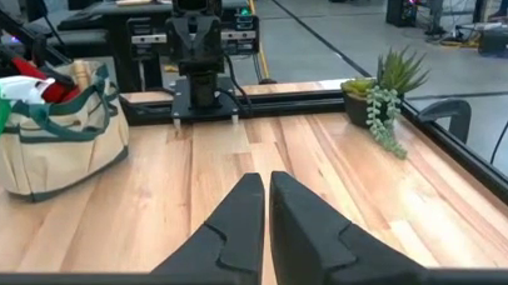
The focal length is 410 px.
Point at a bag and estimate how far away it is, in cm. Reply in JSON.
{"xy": [63, 140], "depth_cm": 51.0}
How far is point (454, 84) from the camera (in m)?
3.284
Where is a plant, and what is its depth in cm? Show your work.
Location: (399, 78)
Opposite edges: (402, 50), (402, 95)
Span in the image = 95 - 50 = 45 px
Actual span ≈ 7.9 cm
Distance = focal length * actual span / span in the image = 410 * 7.9 / 45 = 72.0 cm
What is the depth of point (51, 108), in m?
0.491
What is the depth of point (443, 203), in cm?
50.3
